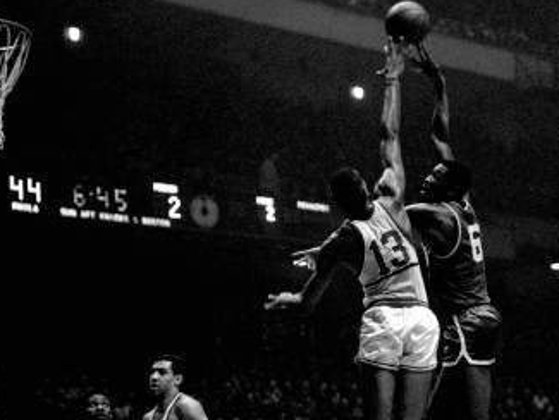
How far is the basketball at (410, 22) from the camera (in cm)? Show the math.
Edge pixels: (383, 22), (430, 22)
Physical size ~ 23.9 cm
Apparent size = 430 - 383 = 47 px
Focal length ~ 1290 px
Depth = focal length * physical size / apparent size = 1290 * 23.9 / 47 = 656.0 cm
